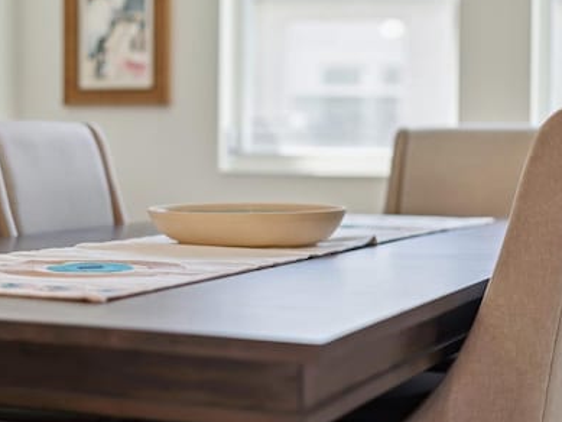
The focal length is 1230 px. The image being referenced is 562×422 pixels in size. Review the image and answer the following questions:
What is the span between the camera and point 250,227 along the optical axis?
191 centimetres

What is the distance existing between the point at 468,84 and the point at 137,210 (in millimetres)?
1316

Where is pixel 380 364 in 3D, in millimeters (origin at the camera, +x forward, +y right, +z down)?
(1193, 97, 149)

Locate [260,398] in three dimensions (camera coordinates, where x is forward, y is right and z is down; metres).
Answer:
(1.02, -0.02, 0.16)

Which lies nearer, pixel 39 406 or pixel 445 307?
pixel 39 406

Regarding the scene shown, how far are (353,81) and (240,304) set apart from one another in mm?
3253

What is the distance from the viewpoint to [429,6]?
14.2 feet

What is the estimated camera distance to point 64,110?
15.5 feet

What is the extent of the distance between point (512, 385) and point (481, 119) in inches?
111

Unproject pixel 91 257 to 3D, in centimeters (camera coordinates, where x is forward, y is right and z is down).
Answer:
(175, -27, 7)

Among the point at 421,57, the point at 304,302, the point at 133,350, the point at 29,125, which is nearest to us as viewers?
the point at 133,350

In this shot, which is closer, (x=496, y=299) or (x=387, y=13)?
(x=496, y=299)

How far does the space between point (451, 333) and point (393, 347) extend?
0.22 m

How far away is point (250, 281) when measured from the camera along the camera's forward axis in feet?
4.91

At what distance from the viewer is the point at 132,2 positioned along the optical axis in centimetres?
456

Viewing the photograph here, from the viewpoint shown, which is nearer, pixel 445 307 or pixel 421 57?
pixel 445 307

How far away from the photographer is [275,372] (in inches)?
40.0

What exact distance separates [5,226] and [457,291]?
136 centimetres

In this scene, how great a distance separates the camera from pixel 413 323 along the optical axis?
1269 millimetres

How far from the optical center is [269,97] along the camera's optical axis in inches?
179

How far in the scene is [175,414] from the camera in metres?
1.05

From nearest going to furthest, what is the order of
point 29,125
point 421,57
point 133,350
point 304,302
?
1. point 133,350
2. point 304,302
3. point 29,125
4. point 421,57

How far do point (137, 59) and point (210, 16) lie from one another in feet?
1.05
